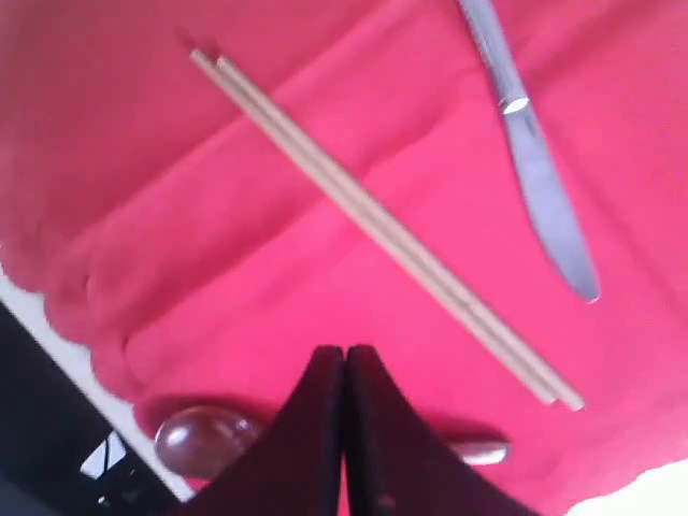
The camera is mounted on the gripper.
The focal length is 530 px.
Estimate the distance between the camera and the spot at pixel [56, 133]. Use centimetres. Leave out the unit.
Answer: 25.6
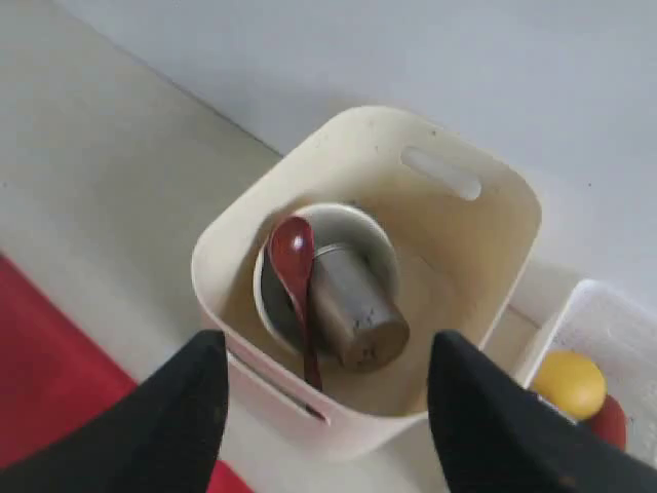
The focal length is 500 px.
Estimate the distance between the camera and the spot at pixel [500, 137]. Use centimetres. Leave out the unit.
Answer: 38.6
